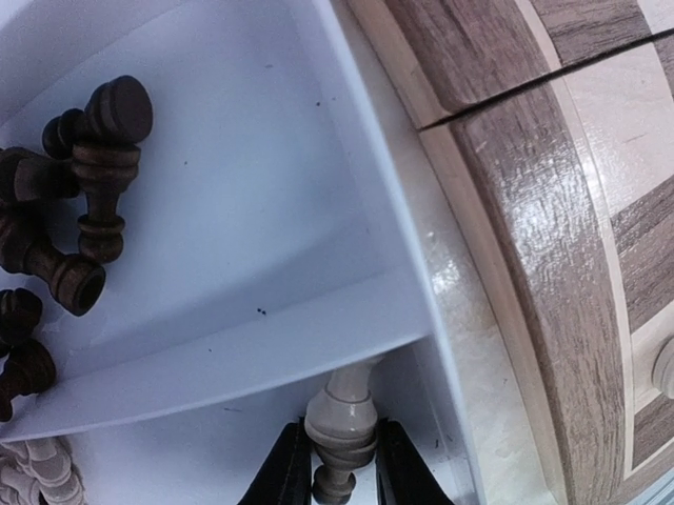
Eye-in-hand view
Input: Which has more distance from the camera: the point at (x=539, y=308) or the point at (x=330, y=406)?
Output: The point at (x=330, y=406).
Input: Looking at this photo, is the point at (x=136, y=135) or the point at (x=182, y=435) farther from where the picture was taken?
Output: The point at (x=182, y=435).
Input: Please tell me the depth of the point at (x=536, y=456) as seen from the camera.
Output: About 10.3 cm.
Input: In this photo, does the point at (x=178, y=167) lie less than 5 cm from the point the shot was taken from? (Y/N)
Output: N.
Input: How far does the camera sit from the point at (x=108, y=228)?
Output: About 7.3 cm.
